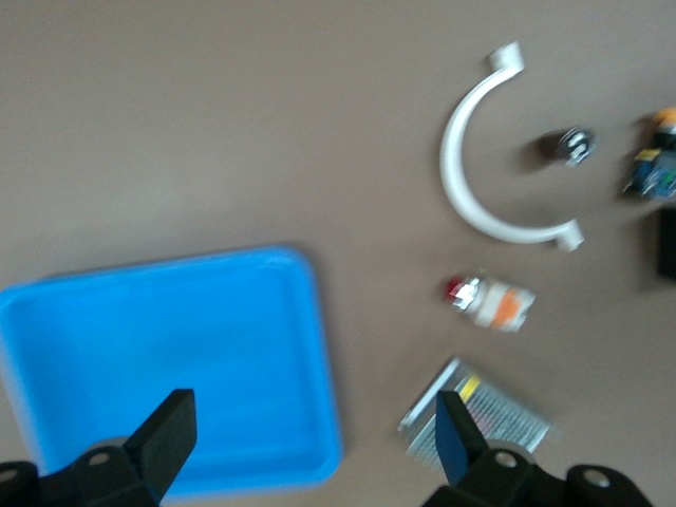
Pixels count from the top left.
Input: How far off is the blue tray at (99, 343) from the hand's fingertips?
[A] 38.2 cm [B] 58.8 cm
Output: [A]
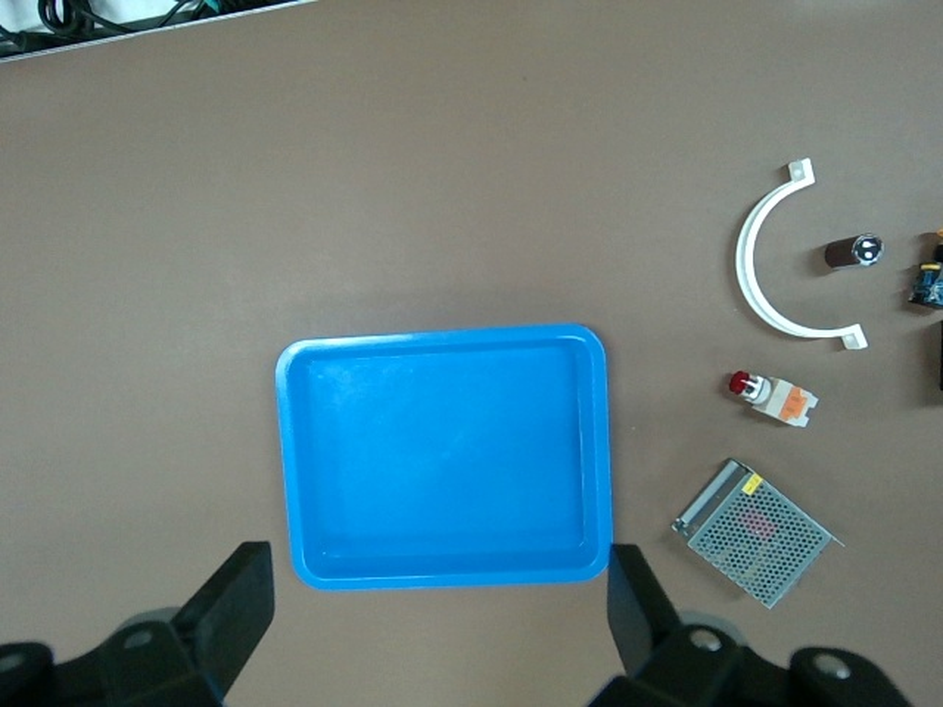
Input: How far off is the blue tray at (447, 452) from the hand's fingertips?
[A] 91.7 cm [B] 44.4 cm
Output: [B]
